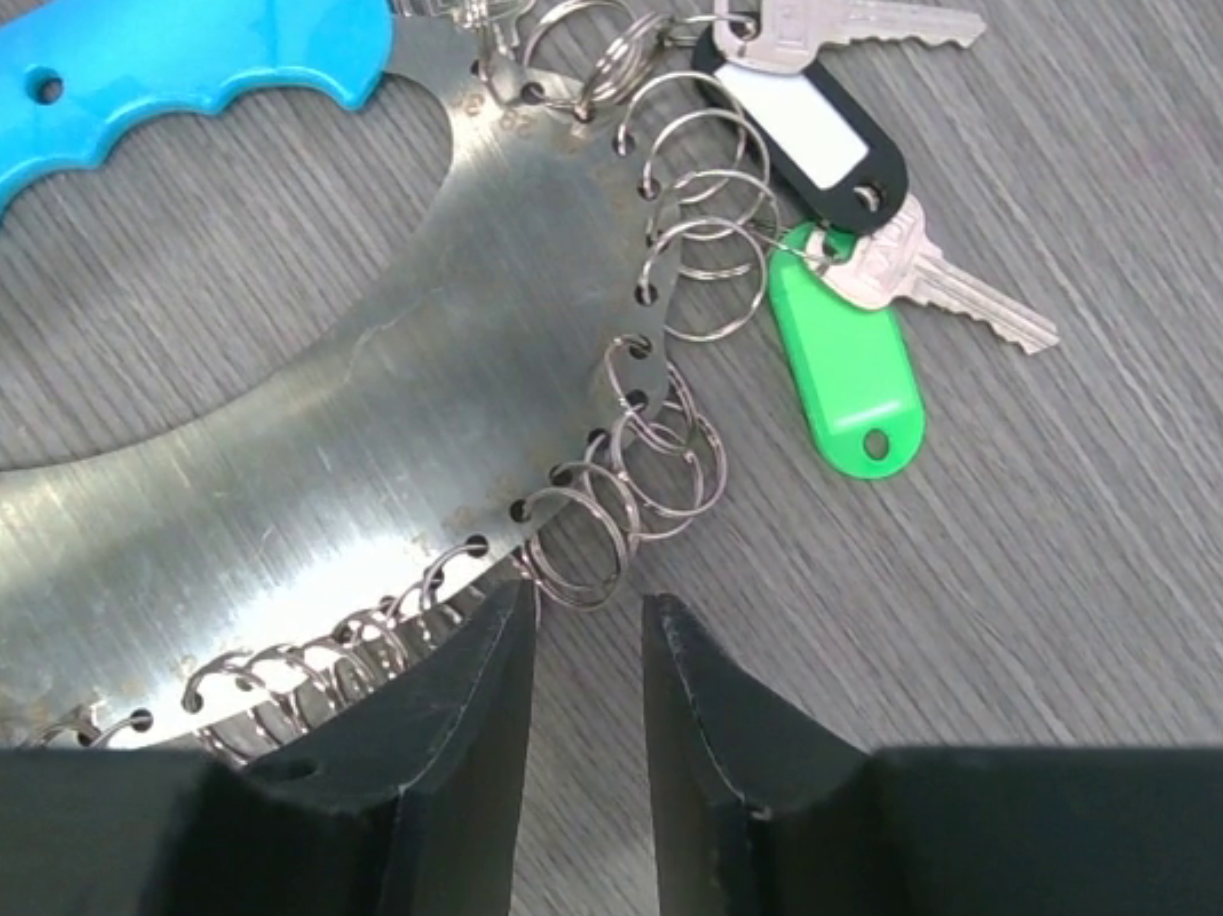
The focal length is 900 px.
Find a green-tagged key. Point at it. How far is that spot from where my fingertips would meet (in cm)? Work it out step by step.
Where the fingertips would meet: at (582, 616), depth ≈ 14.9 cm
Green-tagged key: at (848, 349), depth ≈ 16.4 cm
Forward = object depth − fingertip depth = 16.4 − 14.9 = 1.5 cm
Right of the fingertips ≈ 4.8 cm
Down from the fingertips ≈ -4.7 cm
Distance = √(forward² + right² + down²) = √(1.5² + 4.8² + (-4.7)²) = 6.9 cm
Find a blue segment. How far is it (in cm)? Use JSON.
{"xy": [166, 37], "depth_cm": 15.2}
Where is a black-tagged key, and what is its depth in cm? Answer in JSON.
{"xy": [837, 159], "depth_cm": 16.2}
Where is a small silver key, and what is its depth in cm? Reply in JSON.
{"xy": [807, 14], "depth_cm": 16.3}
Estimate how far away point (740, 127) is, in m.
0.162
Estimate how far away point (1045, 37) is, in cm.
17.0
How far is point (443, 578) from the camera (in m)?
0.162
